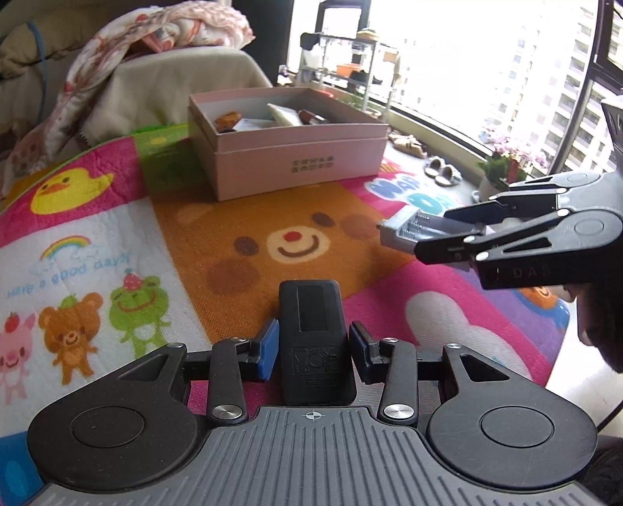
camera-to-open pink box at (296, 152) minus camera-to-colourful play mat at (97, 241)? Use a full sentence. -> Relative to the camera, the open pink box at (296, 152) is deeper than the colourful play mat at (97, 241) by 66 mm.
camera-to-flower pot at (502, 171) minus camera-to-surface at (108, 94)? Use a full sentence. -> Relative to the camera, the flower pot at (502, 171) is deeper than the surface at (108, 94) by 1035 mm.
camera-to-surface at (508, 148) minus camera-to-surface at (436, 320)? Use a full sentence. -> Relative to the camera, the surface at (508, 148) is deeper than the surface at (436, 320) by 1080 mm.
